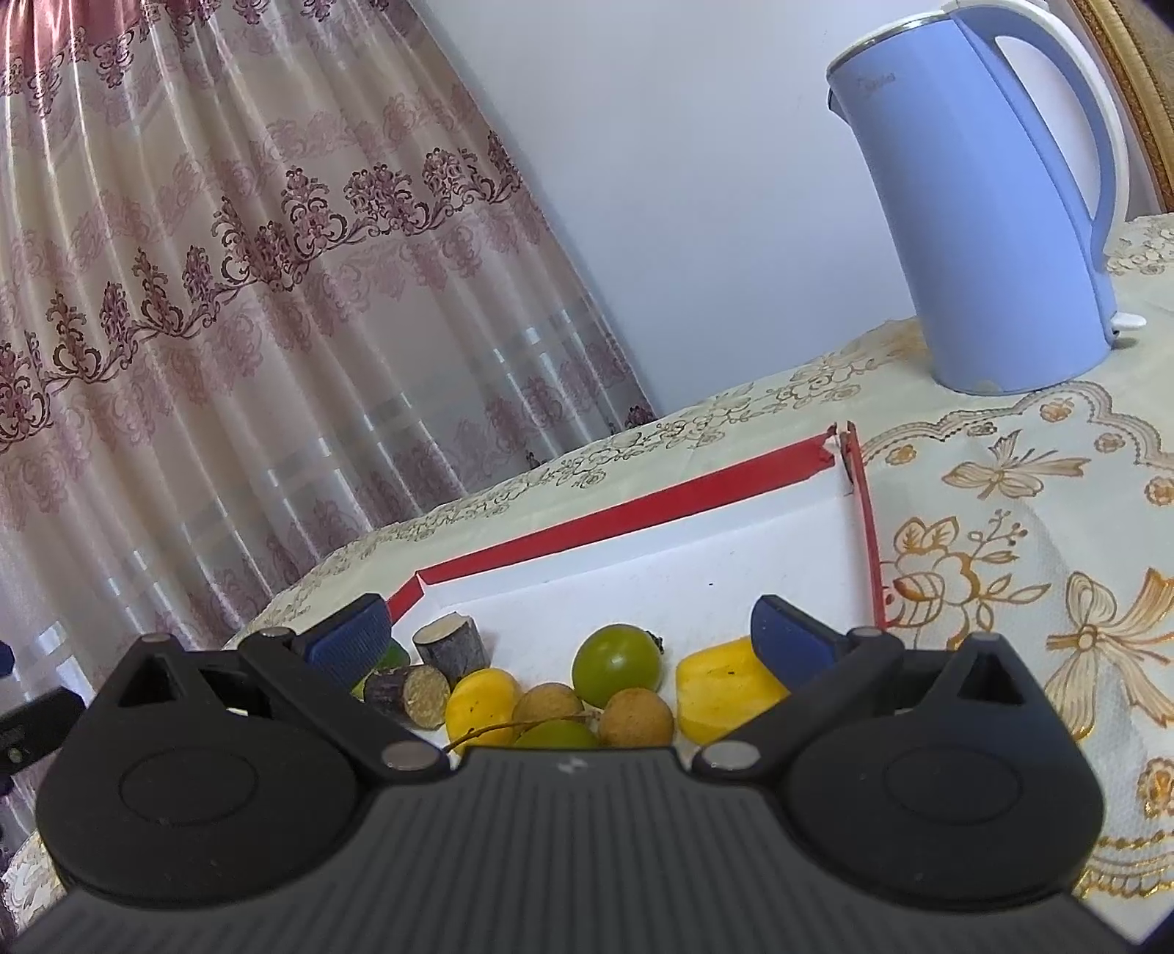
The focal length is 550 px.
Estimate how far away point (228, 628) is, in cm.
84.1
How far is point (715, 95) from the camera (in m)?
0.825
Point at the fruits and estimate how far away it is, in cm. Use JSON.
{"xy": [617, 665], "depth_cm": 19.2}
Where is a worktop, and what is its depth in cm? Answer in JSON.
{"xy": [1028, 514], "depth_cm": 16.3}
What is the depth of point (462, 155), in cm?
119.5
